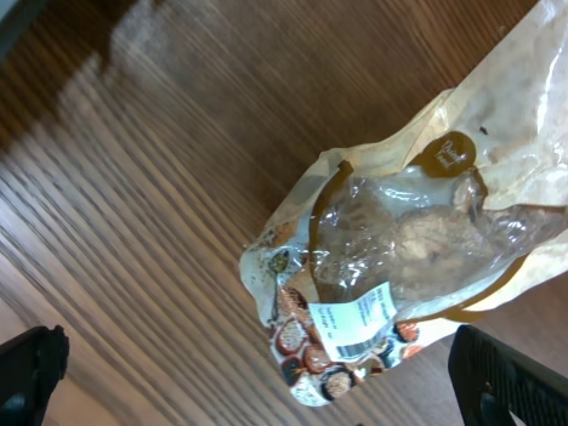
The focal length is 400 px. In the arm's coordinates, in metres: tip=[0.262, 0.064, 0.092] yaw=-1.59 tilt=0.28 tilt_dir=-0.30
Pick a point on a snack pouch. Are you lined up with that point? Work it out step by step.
Snack pouch: at (436, 220)
Spot straight below the gripper: (240, 258)
Offset right in the picture ≈ 0.085 m
Offset up in the picture ≈ 0.015 m
Picture right, in the arm's axes = (cos(yaw), sin(yaw)) = (cos(-1.59), sin(-1.59)) = (-0.019, -1.000)
Picture up, in the arm's axes = (-sin(yaw), cos(yaw)) = (1.000, -0.019)
Move = offset right × picture right + offset up × picture up = 0.085 × (-0.019, -1.000) + 0.015 × (1.000, -0.019) = (0.013, -0.085) m
Goal = tip + move = (0.262, 0.064) + (0.013, -0.085) = (0.275, -0.021) m
Distance to move = √(0.013² + (-0.085)²) = 0.086 m
Lined up (within 0.02 m)? 0.086 ≥ 0.02, so no
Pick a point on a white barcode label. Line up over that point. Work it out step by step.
White barcode label: at (351, 333)
Spot straight below the gripper: (240, 258)
Offset right in the picture ≈ 0.053 m
Offset up in the picture ≈ -0.043 m
Picture right, in the arm's axes = (cos(yaw), sin(yaw)) = (cos(-1.59), sin(-1.59)) = (-0.019, -1.000)
Picture up, in the arm's axes = (-sin(yaw), cos(yaw)) = (1.000, -0.019)
Move = offset right × picture right + offset up × picture up = 0.053 × (-0.019, -1.000) + (-0.043) × (1.000, -0.019) = (-0.044, -0.052) m
Goal = tip + move = (0.262, 0.064) + (-0.044, -0.052) = (0.218, 0.012) m
Distance to move = √((-0.044)² + (-0.052)²) = 0.068 m
Lined up already (within 0.02 m)? 0.068 ≥ 0.02, so no
